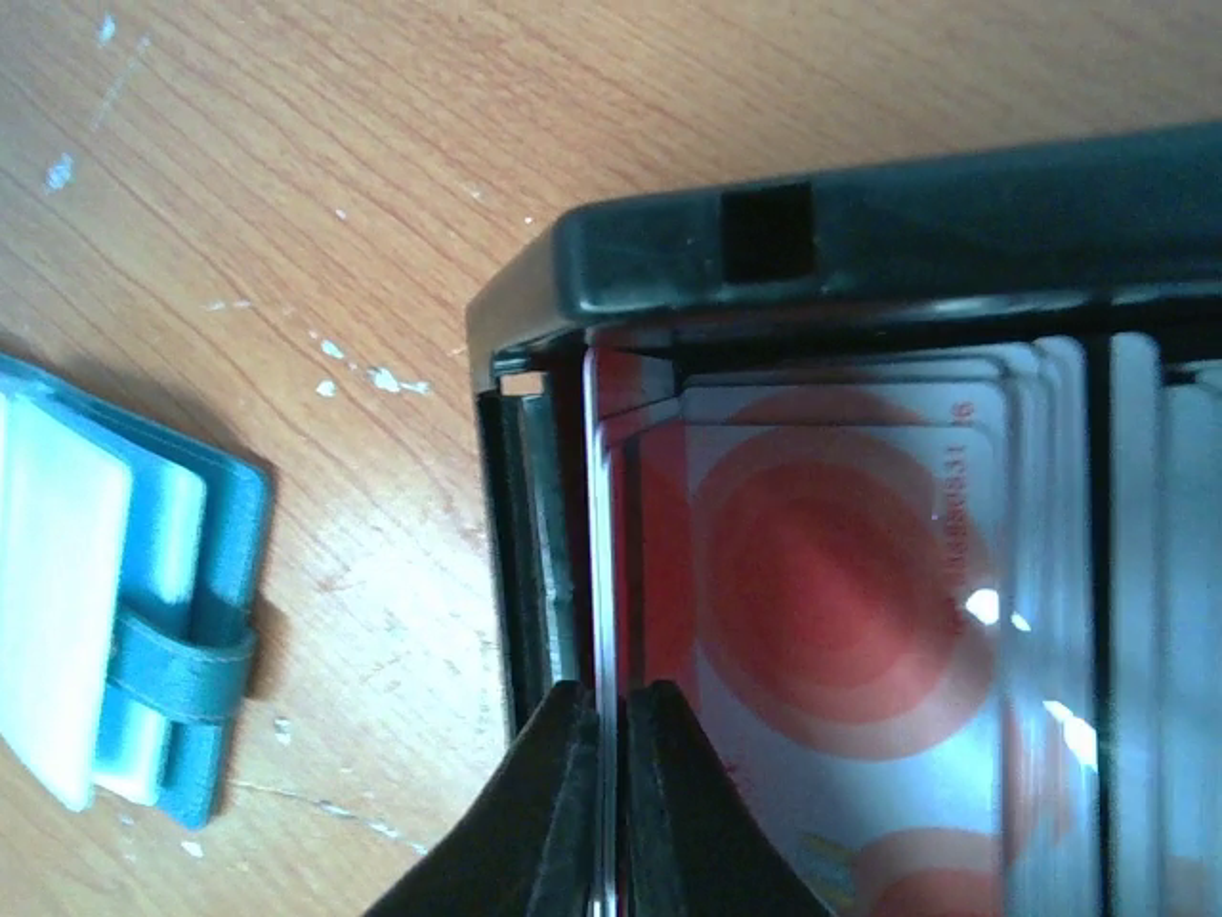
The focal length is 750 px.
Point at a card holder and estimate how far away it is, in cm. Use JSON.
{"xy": [146, 667], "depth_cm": 17.8}
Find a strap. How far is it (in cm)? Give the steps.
Location: (188, 682)
Edge pixels: (111, 659), (245, 680)
Size in the image = √((245 - 111)² + (680 - 659)²) = 136 px
Real size ≈ 3.3 cm
Distance = focal length × real size / size in the image = 750 × 3.3 / 136 = 18.2 cm
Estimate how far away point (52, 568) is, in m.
0.18
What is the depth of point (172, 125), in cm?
17.7
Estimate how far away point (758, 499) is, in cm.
11.8
